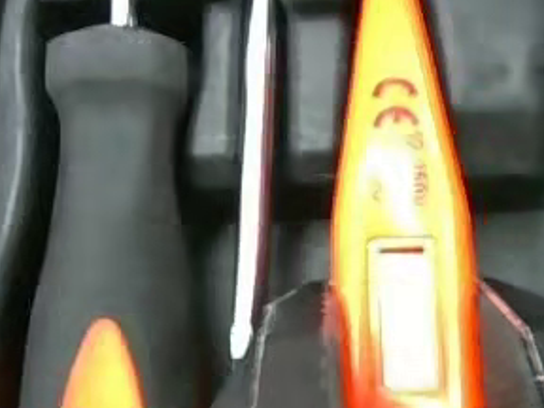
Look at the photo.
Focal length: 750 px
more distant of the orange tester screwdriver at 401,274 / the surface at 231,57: The surface at 231,57
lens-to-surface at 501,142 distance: 107 mm
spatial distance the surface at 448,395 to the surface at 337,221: 28 mm
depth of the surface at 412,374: 85 mm
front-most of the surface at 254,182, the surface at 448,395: The surface at 448,395
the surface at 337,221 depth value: 99 mm
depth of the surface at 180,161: 117 mm
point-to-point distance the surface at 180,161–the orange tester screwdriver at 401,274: 42 mm
